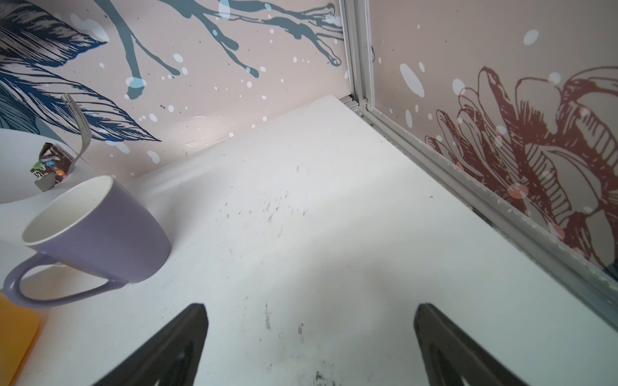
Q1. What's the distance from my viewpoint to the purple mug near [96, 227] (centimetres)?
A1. 20.3 centimetres

